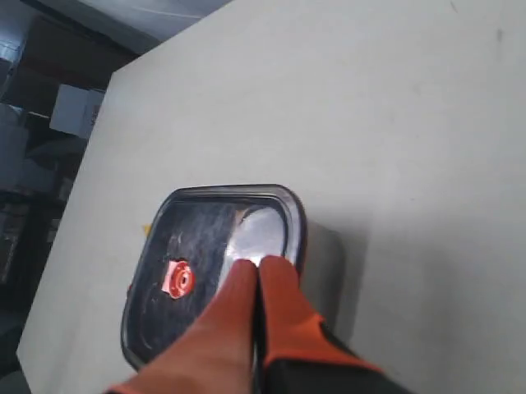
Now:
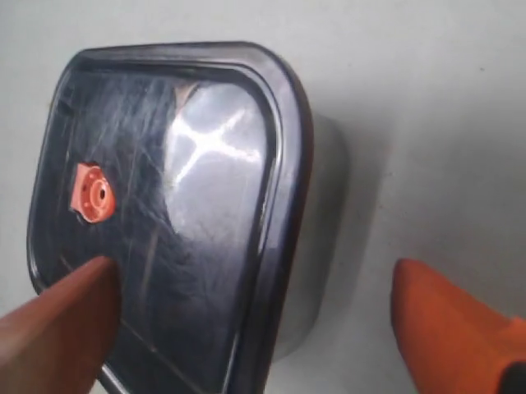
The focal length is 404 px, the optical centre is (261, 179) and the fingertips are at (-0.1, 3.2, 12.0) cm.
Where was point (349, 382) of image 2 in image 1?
out of view
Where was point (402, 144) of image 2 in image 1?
[373, 244]
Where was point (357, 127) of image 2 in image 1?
[348, 235]
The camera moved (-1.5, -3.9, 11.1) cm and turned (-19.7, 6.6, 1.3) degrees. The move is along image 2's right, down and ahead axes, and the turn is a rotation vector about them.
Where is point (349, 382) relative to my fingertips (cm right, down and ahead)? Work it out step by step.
In image 1: out of view, so can't triangulate
Depth ~ 18.2 cm
Right of the camera = (x - centre x) * depth / focal length = (349 - 261) * 18.2 / 404 = 4.0 cm
Down from the camera = (y - centre y) * depth / focal length = (382 - 179) * 18.2 / 404 = 9.1 cm
Offset = (right, down, depth) - fingertips = (4.0, 9.1, 18.2) - (-0.1, 3.2, 12.0) = (4.1, 5.9, 6.2) cm
Is that point where the fingertips would close? no
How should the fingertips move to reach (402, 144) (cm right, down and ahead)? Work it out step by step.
In image 1: (373, 244)
Lens distortion: small
Corrected for the turn = (373, 244) rotated by (19.7, -6.6, -1.3) degrees = (324, 102)
Disparity in x = 324 - 402 = -78 px
Pixels from centre = 324 - 261 = 63 px
Depth = (focal length * move right - pixels from centre * move ahead) / disparity = (404 * (-1.5) - 63 * 11.1) / (-78) = (-606 - 699.3) / (-78) = -1305.3 / (-78) = 16.7 cm
Right of the camera = (x - centre x) * depth / focal length = (402 - 261) * 16.7 / 404 = 5.8 cm
Down from the camera = (y - centre y) * depth / focal length = (144 - 179) * 16.7 / 404 = -1.4 cm
Offset = (right, down, depth) - fingertips = (5.8, -1.4, 16.7) - (-0.1, 3.2, 12.0) = (5.9, -4.6, 4.7) cm
Is that point where the fingertips would close? no
